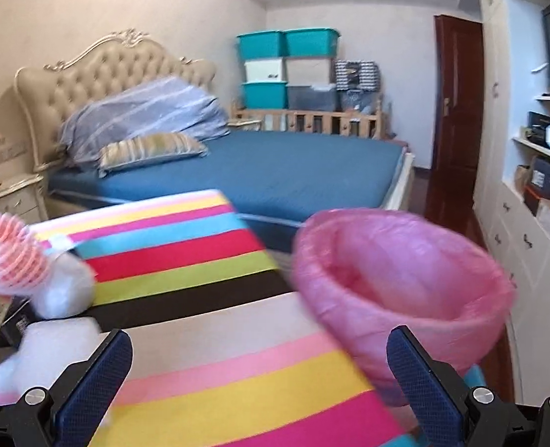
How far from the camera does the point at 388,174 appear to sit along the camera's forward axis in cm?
130.1

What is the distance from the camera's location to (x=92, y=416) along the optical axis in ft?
0.208

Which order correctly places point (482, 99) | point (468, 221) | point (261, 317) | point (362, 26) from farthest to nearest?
1. point (362, 26)
2. point (482, 99)
3. point (468, 221)
4. point (261, 317)

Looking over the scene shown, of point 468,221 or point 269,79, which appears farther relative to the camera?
point 269,79

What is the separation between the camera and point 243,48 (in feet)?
10.871

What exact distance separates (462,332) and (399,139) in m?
4.000

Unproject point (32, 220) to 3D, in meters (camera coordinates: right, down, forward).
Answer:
(-1.452, -0.053, 1.423)

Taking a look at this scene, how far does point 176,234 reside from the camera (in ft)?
1.365

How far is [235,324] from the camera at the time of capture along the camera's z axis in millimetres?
255

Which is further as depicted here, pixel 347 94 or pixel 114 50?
pixel 347 94

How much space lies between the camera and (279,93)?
3.357 metres

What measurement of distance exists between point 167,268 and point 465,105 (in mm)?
3854

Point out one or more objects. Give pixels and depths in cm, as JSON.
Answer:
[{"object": "white crumpled bag", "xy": [68, 288], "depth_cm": 23.0}, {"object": "pink-lined bin", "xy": [402, 286], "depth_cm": 41.9}]

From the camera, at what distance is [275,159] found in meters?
1.450

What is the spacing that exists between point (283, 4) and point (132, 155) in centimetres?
378.3

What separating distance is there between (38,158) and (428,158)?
163.35 inches

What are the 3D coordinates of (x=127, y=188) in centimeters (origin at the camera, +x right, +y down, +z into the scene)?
(-64.2, -16.1, 122.7)

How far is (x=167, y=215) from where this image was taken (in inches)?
19.08
